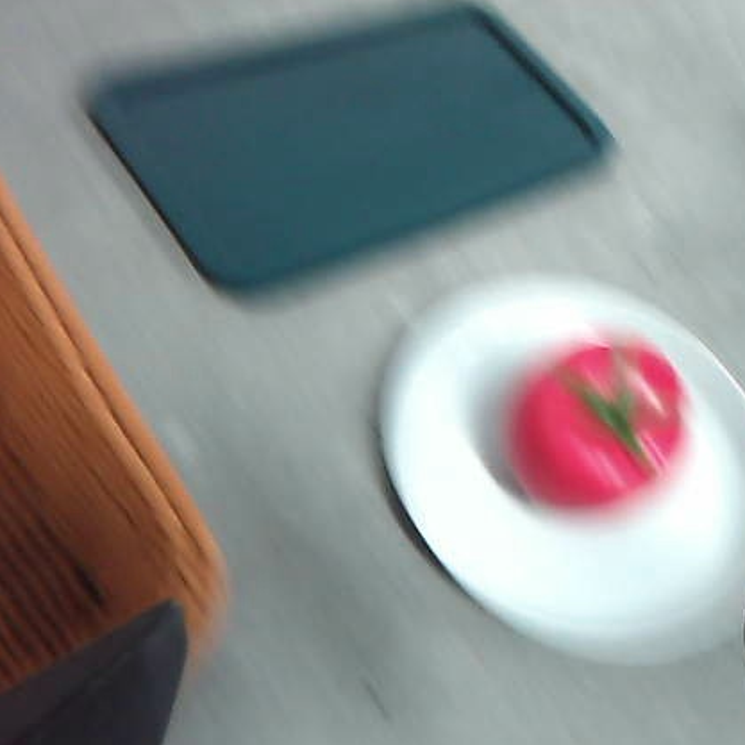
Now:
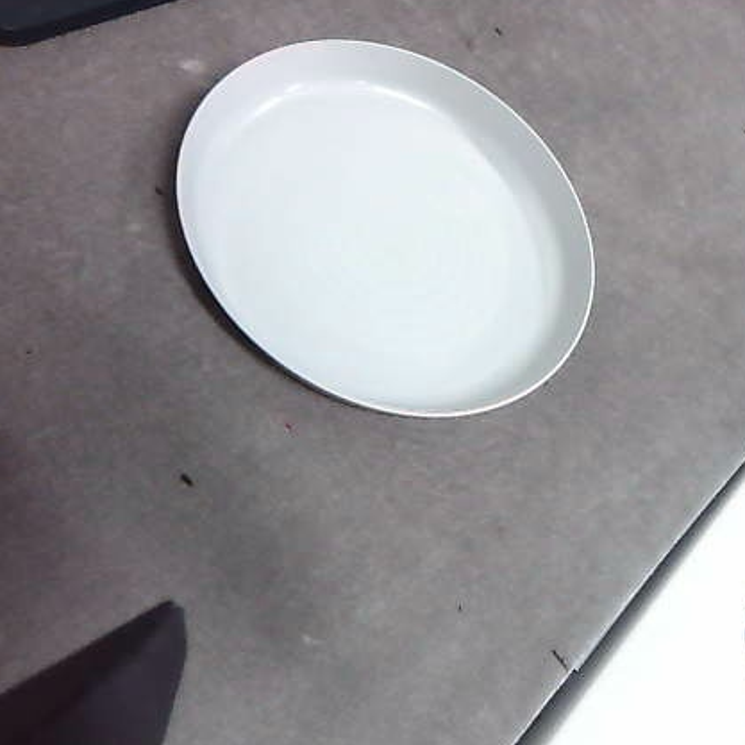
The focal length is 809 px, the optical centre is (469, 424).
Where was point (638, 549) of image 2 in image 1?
out of view
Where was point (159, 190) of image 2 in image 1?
[371, 426]
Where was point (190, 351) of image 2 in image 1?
[391, 580]
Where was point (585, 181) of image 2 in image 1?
out of view
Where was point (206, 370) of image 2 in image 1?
[404, 600]
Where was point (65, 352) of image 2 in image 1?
[284, 582]
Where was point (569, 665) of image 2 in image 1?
out of view
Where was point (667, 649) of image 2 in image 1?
out of view
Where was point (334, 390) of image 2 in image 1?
[523, 624]
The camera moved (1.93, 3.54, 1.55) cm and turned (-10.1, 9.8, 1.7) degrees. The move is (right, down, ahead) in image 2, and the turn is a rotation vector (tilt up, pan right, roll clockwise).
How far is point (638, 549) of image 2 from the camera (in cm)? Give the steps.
In image 1: out of view, so can't triangulate
Estimated depth ≈ 35.9 cm
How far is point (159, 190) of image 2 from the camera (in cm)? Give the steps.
In image 1: (371, 426)
Lens distortion: small
With the camera's turn undone = (371, 426) rotated by (10.1, -9.8, -1.7) degrees = (221, 284)
Parallax in y = 284 - 190 = 94 px
Pixels from centre = 284 - 424 = -140 px
Depth = (focal length × move down - pixels from centre × move ahead) / parallax = (809 × 3.54 - (-140) × 1.55) / 94 = (2863.86 - (-217)) / 94 = 3080.86 / 94 = 32.8 cm
